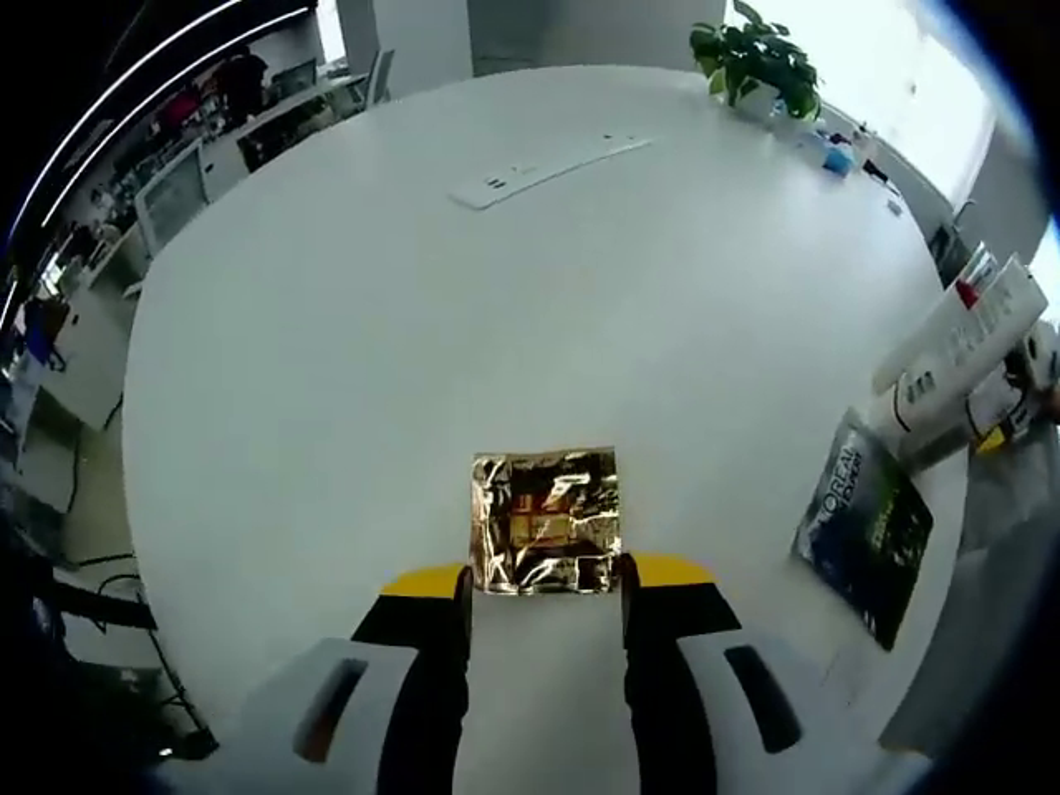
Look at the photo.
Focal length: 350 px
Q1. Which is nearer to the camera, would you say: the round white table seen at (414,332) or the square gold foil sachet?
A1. The square gold foil sachet

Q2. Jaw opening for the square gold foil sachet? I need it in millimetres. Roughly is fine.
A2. 58 mm

